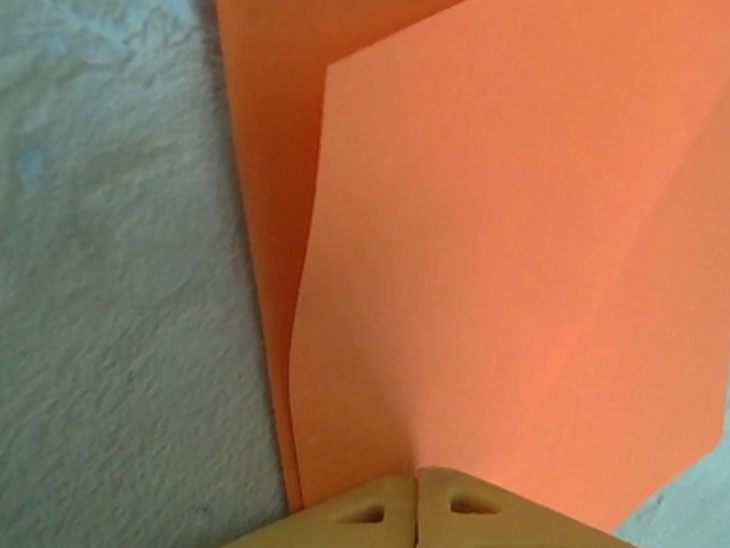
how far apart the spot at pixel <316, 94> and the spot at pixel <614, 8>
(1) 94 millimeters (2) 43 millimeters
2
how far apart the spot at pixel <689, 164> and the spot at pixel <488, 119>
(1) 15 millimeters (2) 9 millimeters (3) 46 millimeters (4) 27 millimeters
3
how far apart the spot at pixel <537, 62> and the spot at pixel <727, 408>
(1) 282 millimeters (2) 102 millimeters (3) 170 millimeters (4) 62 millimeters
2
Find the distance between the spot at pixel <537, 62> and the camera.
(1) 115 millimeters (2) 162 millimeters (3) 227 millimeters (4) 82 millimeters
4
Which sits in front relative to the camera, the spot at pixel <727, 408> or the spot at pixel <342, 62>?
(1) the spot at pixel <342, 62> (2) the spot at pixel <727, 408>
1
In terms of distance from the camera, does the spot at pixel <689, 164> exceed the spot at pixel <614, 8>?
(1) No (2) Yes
2
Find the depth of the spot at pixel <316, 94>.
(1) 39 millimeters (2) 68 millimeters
2
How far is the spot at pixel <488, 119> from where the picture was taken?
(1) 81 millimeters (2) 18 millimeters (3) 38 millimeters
1
